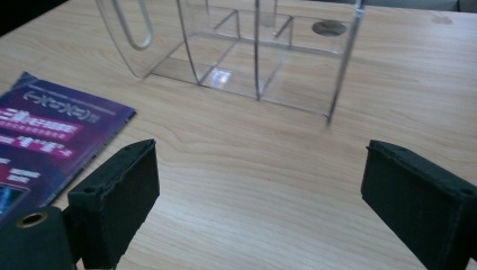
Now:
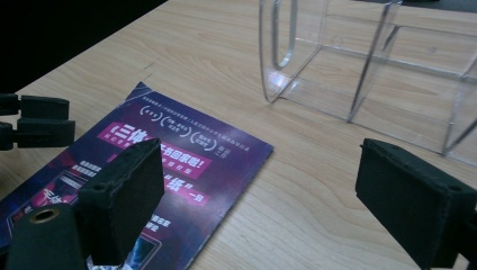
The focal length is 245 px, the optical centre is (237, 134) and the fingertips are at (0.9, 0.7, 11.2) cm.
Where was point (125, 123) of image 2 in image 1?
[8, 107]
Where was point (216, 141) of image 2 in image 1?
[89, 111]
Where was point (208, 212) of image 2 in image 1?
[74, 161]
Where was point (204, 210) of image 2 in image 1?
[70, 161]
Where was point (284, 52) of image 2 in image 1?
[143, 35]
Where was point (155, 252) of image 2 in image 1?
[24, 197]
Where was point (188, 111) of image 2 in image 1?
[69, 92]
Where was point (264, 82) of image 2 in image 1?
[125, 59]
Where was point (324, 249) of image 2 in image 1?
[159, 172]
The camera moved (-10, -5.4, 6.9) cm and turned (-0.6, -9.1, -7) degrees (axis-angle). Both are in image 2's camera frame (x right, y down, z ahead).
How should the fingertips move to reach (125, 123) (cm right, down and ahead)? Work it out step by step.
In image 1: (8, 107)
Lens distortion: small
Corrected for the turn = (8, 107) rotated by (0.6, 9.1, 7) degrees = (76, 85)
Disparity in x = 76 - 125 = -49 px
Pixels from centre = 76 - 237 = -161 px
Depth = (focal length * move right - pixels from centre * move ahead) / disparity = (245 * (-10) - (-161) * 6.9) / (-49) = (-2450 - (-1110.9)) / (-49) = -1339.1 / (-49) = 27.3 cm
Right of the camera = (x - centre x) * depth / focal length = (125 - 237) * 27.3 / 245 = -12.5 cm
Down from the camera = (y - centre y) * depth / focal length = (123 - 134) * 27.3 / 245 = -1.2 cm
From the fingertips = (right, down, depth) - fingertips = (-12.5, -1.2, 27.3) - (0.9, 0.7, 11.2) = (-13.4, -1.9, 16.1) cm
Would the fingertips close on that exact spot? no
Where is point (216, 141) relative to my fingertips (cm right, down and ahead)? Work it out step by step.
In image 1: (89, 111)
Lens distortion: small
Corrected for the turn = (89, 111) rotated by (0.6, 9.1, 7) degrees = (141, 96)
Disparity in x = 141 - 216 = -75 px
Pixels from centre = 141 - 237 = -96 px
Depth = (focal length * move right - pixels from centre * move ahead) / disparity = (245 * (-10) - (-96) * 6.9) / (-75) = (-2450 - (-662.4)) / (-75) = -1787.6 / (-75) = 23.8 cm
Right of the camera = (x - centre x) * depth / focal length = (216 - 237) * 23.8 / 245 = -2.0 cm
Down from the camera = (y - centre y) * depth / focal length = (141 - 134) * 23.8 / 245 = 0.7 cm
From the fingertips = (right, down, depth) - fingertips = (-2.0, 0.7, 23.8) - (0.9, 0.7, 11.2) = (-2.9, 0.0, 12.6) cm
Would the fingertips close on that exact spot? no
